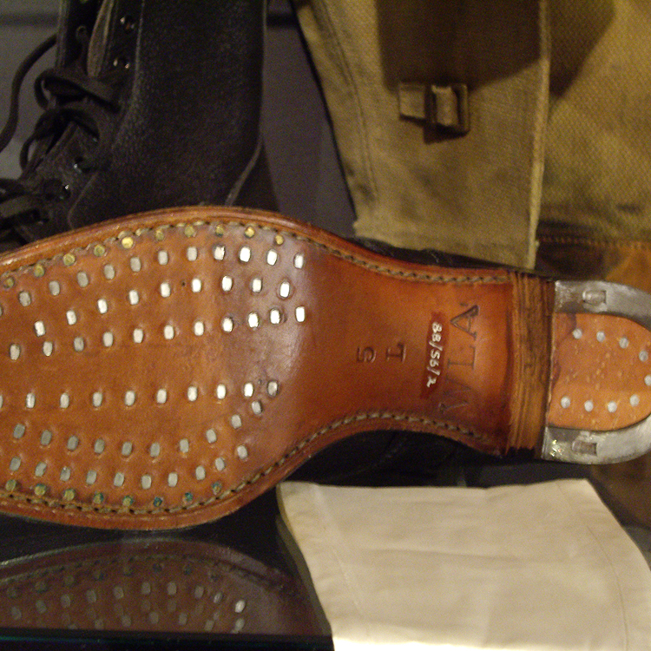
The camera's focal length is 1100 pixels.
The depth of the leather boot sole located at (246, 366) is thirty-six centimetres.
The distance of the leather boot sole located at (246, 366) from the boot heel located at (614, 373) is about thirteen centimetres.
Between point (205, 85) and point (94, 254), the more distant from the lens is point (205, 85).
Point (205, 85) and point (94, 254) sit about thirteen centimetres from each other.
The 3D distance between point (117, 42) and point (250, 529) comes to twenty centimetres.
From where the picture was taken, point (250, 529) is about thirty-eight centimetres away.
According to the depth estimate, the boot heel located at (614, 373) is thirty-eight centimetres from the camera.
